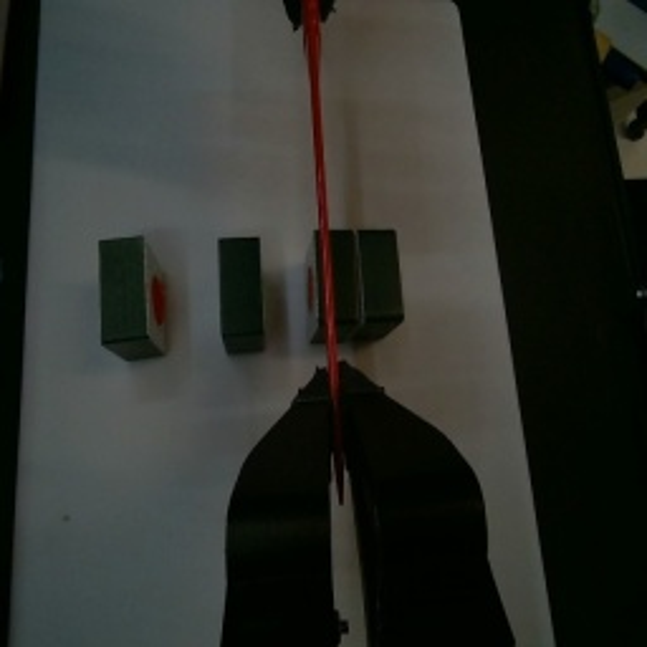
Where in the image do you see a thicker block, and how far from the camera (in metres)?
(382, 274), 0.171 metres

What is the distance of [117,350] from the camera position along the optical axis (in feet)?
0.564

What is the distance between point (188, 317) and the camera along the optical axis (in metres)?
0.200

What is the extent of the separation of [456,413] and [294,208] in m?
0.121

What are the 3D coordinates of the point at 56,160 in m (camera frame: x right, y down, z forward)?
(-0.143, -0.068, 0.206)

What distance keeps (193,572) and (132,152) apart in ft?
0.545

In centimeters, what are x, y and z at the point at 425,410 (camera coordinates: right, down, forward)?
(5.4, 3.2, 20.7)

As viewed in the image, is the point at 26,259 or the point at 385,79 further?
the point at 385,79

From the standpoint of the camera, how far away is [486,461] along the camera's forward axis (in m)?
0.206

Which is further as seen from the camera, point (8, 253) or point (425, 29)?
point (425, 29)

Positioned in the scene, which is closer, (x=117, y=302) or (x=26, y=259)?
(x=117, y=302)

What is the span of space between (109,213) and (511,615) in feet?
0.852

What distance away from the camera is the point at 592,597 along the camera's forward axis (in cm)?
20.2

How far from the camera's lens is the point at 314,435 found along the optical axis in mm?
94

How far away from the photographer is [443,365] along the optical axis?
0.212 m

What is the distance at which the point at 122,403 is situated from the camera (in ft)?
0.626

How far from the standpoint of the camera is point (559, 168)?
237 mm

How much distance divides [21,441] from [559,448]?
0.275 metres
